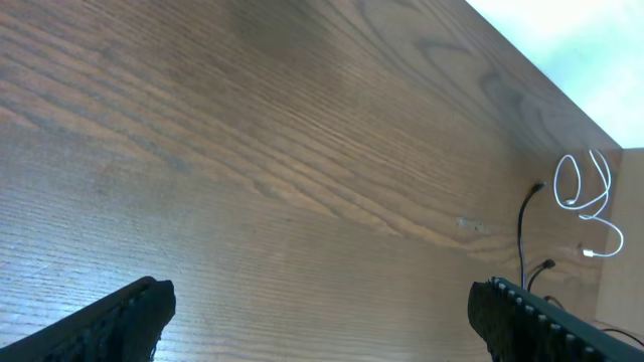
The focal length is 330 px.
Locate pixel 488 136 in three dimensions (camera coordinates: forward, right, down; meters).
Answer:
(0.508, 0.256, -0.071)

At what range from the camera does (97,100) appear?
251mm

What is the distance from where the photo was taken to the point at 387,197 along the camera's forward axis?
0.407m

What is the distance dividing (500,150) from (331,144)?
12.64 inches

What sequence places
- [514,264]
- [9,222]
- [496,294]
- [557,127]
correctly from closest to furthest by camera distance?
1. [496,294]
2. [9,222]
3. [514,264]
4. [557,127]

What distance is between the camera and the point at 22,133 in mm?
230

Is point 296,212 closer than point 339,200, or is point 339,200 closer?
point 296,212

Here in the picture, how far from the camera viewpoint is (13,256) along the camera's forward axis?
0.230 meters

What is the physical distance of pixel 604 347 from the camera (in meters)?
0.061

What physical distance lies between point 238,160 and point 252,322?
0.526 ft

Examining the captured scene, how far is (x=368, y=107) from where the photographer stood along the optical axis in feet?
1.268

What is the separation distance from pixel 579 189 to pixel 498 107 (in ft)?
1.069

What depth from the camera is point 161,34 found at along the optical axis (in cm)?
27.2

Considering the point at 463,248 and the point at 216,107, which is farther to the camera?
the point at 463,248

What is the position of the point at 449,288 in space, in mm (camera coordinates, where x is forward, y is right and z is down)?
(474, 182, 155)

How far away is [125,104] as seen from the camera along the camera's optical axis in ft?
0.855

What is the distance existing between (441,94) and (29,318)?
48.5 centimetres

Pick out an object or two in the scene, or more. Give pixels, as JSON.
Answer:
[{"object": "black cable", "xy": [519, 223]}, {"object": "white cable", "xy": [572, 200]}]
